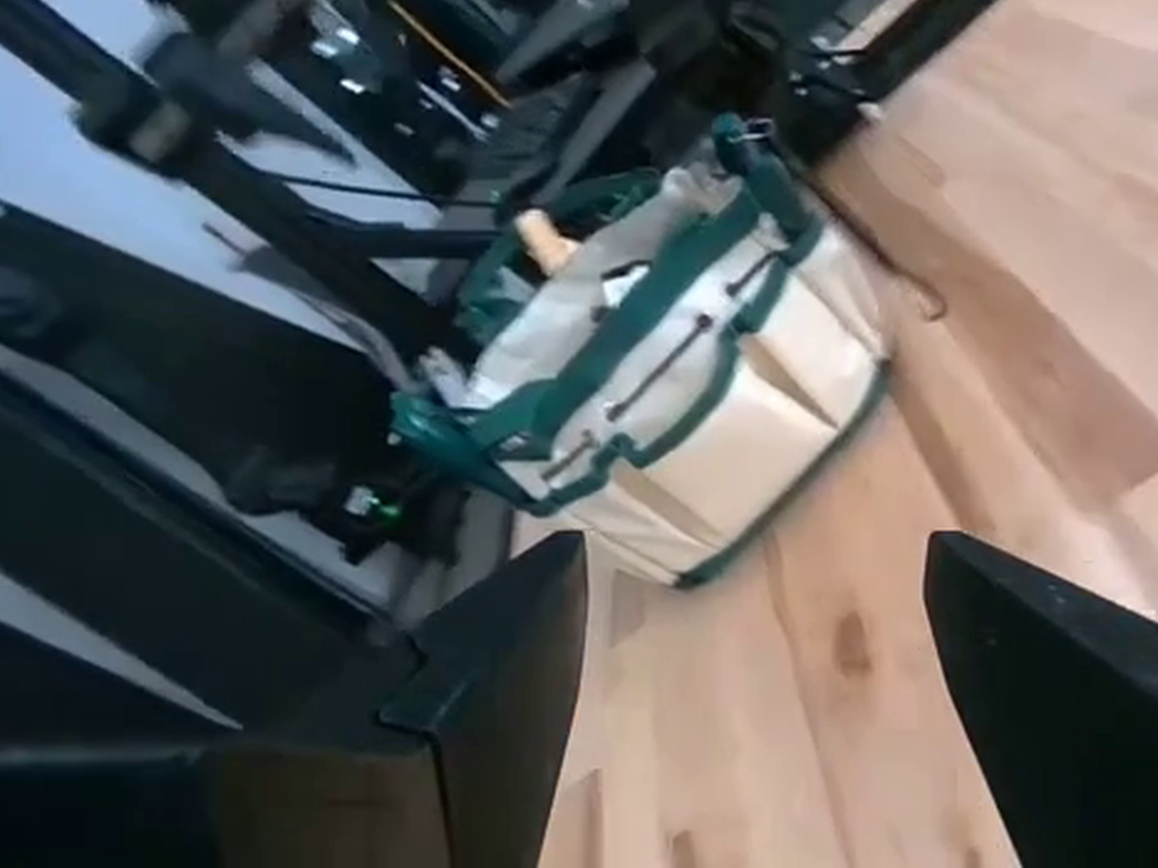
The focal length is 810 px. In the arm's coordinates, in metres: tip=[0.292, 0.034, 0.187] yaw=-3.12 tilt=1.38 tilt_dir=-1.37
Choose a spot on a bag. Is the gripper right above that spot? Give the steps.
Bag: pixel (675, 380)
Going straight down, the gripper lands: right of the picture
Error right in the picture ~ -0.096 m
Error up in the picture ~ 0.227 m
Picture right, in the arm's axes = (cos(yaw), sin(yaw)) = (cos(-3.12), sin(-3.12)) = (-1.000, -0.022)
Picture up, in the arm's axes = (-sin(yaw), cos(yaw)) = (0.022, -1.000)
Move = error right * picture right + error up * picture up = -0.096 * (-1.000, -0.022) + 0.227 * (0.022, -1.000) = (0.101, -0.225) m
New position = tip + move = (0.292, 0.034) + (0.101, -0.225) = (0.393, -0.191) m
Length of the move = sqrt(0.101**2 + (-0.225)**2) = 0.247 m
Lined up (within 0.02 m)? 0.247 >= 0.02, so no
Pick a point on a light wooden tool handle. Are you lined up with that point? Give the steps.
Light wooden tool handle: pixel (549, 246)
Going straight down, the gripper lands: right of the picture
Error right in the picture ~ -0.140 m
Error up in the picture ~ 0.347 m
Picture right, in the arm's axes = (cos(yaw), sin(yaw)) = (cos(-3.12), sin(-3.12)) = (-1.000, -0.022)
Picture up, in the arm's axes = (-sin(yaw), cos(yaw)) = (0.022, -1.000)
Move = error right * picture right + error up * picture up = -0.140 * (-1.000, -0.022) + 0.347 * (0.022, -1.000) = (0.148, -0.344) m
New position = tip + move = (0.292, 0.034) + (0.148, -0.344) = (0.440, -0.310) m
Length of the move = sqrt(0.148**2 + (-0.344)**2) = 0.374 m
Lined up (within 0.02 m)? 0.374 >= 0.02, so no
